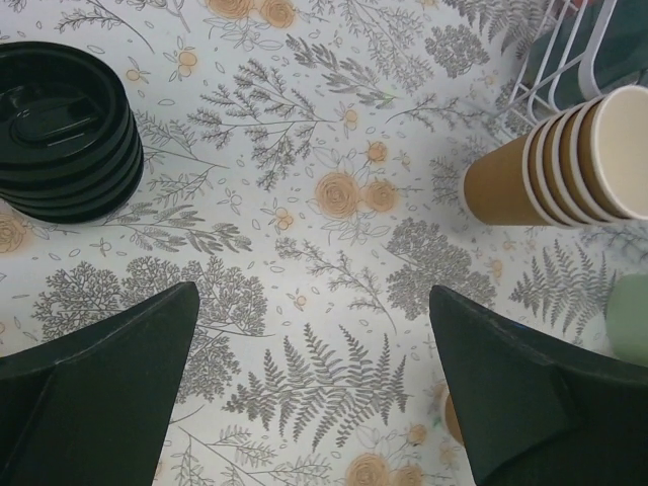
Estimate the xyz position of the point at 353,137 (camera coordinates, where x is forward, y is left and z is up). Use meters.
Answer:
(0.345, -0.033, 0.095)

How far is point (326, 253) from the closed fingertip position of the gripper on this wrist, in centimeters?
18.1

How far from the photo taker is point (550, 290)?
0.410 metres

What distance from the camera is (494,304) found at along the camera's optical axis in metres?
0.384

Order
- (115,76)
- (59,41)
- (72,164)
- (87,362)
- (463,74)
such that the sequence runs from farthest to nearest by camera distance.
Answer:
1. (463,74)
2. (59,41)
3. (115,76)
4. (72,164)
5. (87,362)

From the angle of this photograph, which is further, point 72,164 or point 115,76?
point 115,76

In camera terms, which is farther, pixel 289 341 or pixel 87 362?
pixel 289 341

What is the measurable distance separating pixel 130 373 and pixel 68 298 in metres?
0.208

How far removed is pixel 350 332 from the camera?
0.332 m

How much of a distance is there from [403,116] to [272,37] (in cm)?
13.3

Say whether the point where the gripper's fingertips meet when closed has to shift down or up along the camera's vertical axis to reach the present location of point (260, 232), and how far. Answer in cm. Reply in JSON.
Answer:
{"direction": "up", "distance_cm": 2.9}

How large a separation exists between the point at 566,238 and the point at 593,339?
0.378 ft

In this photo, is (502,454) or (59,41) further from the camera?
(59,41)

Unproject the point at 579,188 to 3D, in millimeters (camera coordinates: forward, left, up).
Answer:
(253, -170, 37)

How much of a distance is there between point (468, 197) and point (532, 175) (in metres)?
0.082

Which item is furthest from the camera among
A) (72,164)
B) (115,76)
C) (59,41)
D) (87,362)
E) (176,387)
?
(59,41)

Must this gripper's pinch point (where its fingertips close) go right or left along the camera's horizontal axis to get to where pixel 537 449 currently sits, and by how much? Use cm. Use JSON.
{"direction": "right", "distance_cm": 4.5}

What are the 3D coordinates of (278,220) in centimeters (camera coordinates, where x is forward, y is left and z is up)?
(31.8, 3.0, 2.1)

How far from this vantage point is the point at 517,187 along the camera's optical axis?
11.70 inches

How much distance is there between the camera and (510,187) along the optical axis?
305mm

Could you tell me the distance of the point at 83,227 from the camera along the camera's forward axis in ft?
0.891

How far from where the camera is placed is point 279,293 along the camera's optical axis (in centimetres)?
31.5

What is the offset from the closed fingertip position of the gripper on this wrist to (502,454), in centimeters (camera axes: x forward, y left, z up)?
(-5.7, -4.5, -3.1)

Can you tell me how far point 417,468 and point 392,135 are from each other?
296mm

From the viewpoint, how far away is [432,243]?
365 mm

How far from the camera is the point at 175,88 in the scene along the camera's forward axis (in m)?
0.298

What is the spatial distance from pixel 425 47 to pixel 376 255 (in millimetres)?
208
